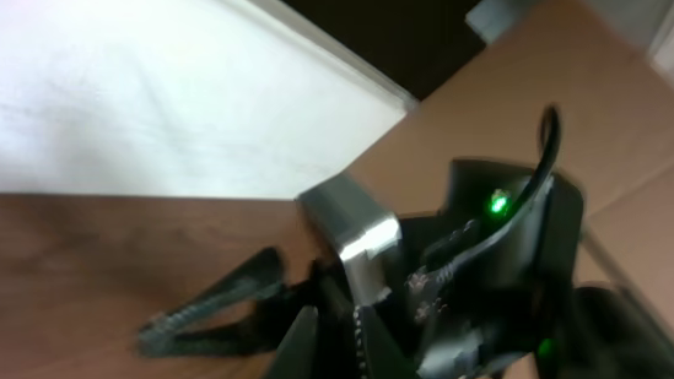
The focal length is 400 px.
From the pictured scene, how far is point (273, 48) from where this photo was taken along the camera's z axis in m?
0.541

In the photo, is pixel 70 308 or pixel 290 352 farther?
pixel 70 308

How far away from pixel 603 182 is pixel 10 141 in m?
0.925

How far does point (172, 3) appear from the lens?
409mm

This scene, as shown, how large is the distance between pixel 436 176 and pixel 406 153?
0.090 metres

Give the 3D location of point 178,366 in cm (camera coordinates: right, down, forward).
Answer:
(-21.0, 23.5, 52.8)

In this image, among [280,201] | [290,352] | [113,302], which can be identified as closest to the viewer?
[290,352]

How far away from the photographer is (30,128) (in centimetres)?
44.1

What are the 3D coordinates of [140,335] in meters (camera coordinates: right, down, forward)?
(-0.090, 0.067, 0.182)

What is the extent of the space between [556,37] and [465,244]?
2.558 feet

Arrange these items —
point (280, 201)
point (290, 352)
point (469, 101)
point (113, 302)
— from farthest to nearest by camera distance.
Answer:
point (280, 201) > point (469, 101) > point (113, 302) > point (290, 352)

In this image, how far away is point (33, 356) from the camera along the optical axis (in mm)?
415

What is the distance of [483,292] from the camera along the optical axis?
0.212 m

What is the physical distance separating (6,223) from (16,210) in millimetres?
24

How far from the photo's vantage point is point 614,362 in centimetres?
18.6

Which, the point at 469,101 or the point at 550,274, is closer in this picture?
the point at 550,274

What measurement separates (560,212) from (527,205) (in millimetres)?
20

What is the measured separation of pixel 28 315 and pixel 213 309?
0.378 metres

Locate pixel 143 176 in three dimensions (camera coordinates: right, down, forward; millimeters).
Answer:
(-303, -21, 621)

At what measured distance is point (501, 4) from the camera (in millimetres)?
865

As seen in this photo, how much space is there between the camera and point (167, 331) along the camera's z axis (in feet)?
0.612

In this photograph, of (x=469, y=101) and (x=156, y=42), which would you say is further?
(x=469, y=101)

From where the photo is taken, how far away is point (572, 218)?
0.198 metres
